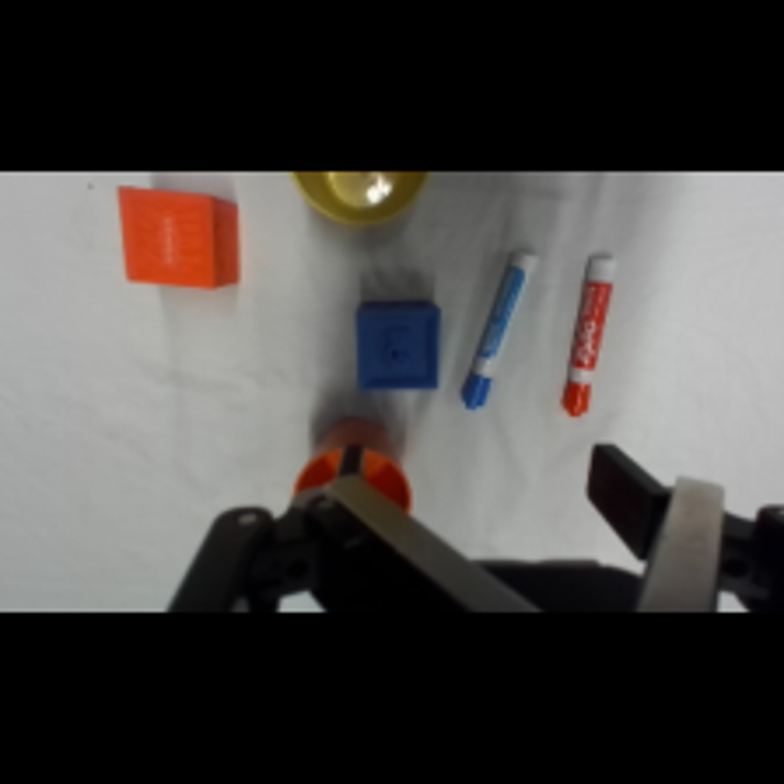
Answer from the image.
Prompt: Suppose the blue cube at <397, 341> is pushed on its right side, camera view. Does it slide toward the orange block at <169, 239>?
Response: yes

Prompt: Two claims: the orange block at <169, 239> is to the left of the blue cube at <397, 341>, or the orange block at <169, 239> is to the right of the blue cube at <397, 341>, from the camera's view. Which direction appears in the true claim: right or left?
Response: left

